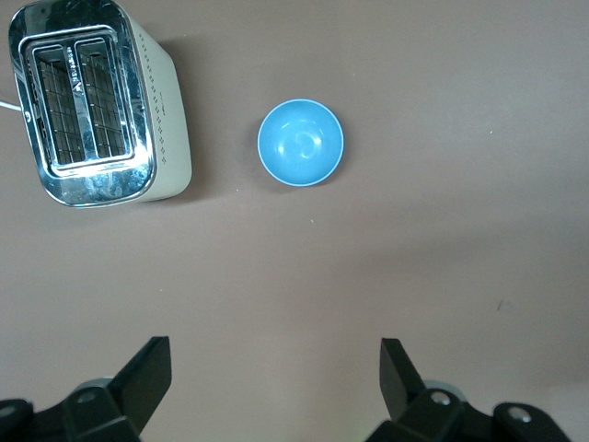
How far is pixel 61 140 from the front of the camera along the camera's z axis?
45.1 centimetres

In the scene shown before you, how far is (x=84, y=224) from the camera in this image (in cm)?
62.3

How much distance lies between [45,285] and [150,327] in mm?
202

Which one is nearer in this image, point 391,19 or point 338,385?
point 391,19

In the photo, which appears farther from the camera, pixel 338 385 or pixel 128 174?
pixel 338 385

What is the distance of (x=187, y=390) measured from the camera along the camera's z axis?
65.8cm

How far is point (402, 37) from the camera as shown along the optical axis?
0.586 metres

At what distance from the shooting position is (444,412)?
0.098 m

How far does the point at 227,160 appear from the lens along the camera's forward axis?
612 millimetres

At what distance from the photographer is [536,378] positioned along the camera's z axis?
0.652 m

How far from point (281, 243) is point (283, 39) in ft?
1.125

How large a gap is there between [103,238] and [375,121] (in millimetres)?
516

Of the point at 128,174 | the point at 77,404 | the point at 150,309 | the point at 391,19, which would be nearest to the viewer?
the point at 77,404

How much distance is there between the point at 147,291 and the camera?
0.637 metres

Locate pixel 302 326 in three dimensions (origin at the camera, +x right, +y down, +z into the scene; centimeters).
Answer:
(0.9, 18.3, 64.3)

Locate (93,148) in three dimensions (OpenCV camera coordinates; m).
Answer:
(-0.256, -0.096, 0.445)

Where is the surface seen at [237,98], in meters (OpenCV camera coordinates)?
(-0.100, -0.212, 0.600)

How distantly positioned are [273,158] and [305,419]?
0.481 metres

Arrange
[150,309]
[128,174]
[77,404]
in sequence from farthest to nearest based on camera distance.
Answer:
[150,309], [128,174], [77,404]

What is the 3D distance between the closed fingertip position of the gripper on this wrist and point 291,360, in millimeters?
520

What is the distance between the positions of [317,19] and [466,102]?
0.283 metres

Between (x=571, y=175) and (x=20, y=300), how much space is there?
3.279 ft

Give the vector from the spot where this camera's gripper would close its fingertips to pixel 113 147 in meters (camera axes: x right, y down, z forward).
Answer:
(-0.229, -0.163, 0.297)

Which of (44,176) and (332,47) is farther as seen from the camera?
(332,47)

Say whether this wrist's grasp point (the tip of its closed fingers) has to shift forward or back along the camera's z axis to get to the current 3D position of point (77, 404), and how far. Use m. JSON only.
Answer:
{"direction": "back", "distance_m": 0.063}

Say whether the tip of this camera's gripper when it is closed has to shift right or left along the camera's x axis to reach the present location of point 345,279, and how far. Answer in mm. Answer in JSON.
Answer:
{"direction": "right", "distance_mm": 96}

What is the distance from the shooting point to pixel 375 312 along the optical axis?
639 mm
